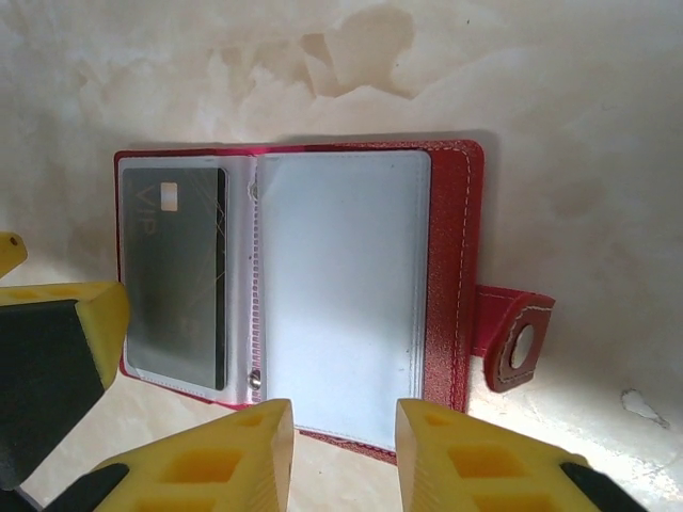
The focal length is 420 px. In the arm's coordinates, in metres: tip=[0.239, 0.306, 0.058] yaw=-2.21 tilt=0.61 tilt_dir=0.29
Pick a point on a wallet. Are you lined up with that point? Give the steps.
Wallet: pixel (304, 274)
Spot straight below the gripper: (408, 364)
Gap right in the picture ≈ -0.037 m
Gap up in the picture ≈ 0.026 m
Picture right, in the arm's axes = (cos(yaw), sin(yaw)) = (cos(-2.21), sin(-2.21)) = (-0.597, -0.803)
Picture up, in the arm's axes = (-sin(yaw), cos(yaw)) = (0.803, -0.597)
Move = gap right × picture right + gap up × picture up = -0.037 × (-0.597, -0.803) + 0.026 × (0.803, -0.597) = (0.043, 0.014) m
Goal = tip + move = (0.239, 0.306) + (0.043, 0.014) = (0.282, 0.320) m
Distance to move = √(0.043² + 0.014²) = 0.045 m
Lined up (within 0.02 m)? 0.045 ≥ 0.02, so no
